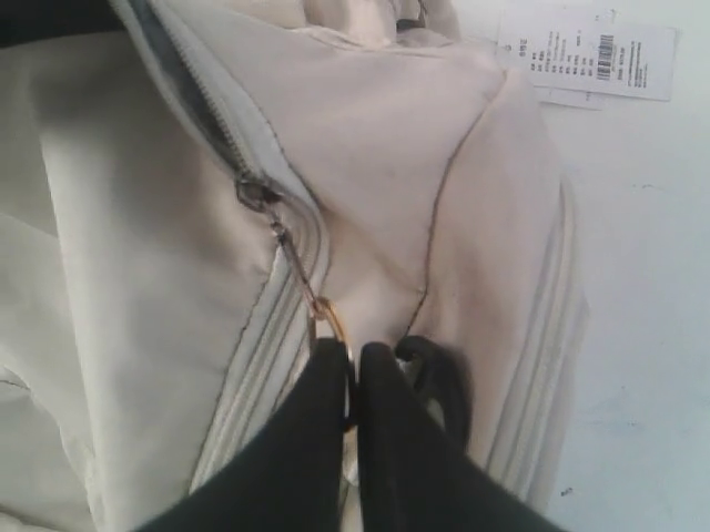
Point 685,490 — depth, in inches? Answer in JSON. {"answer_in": 12.6}
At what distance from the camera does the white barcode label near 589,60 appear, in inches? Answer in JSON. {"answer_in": 13.9}
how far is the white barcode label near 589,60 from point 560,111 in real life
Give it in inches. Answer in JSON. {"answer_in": 1.5}
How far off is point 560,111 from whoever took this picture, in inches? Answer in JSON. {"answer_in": 13.8}
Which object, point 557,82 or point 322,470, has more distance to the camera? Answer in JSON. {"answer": "point 557,82"}
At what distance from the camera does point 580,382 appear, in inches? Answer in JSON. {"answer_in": 13.1}
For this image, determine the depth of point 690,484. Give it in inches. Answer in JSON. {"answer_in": 12.6}
